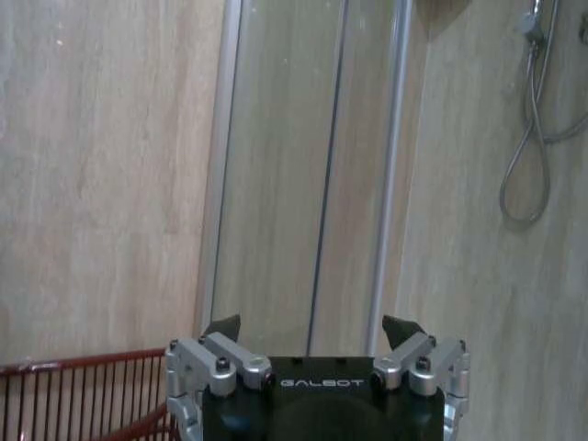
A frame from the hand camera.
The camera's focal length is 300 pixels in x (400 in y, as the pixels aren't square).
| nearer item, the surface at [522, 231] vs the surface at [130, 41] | The surface at [130, 41] |
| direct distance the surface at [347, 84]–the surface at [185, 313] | 56.2 centimeters |
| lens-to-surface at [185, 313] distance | 73.9 centimeters |
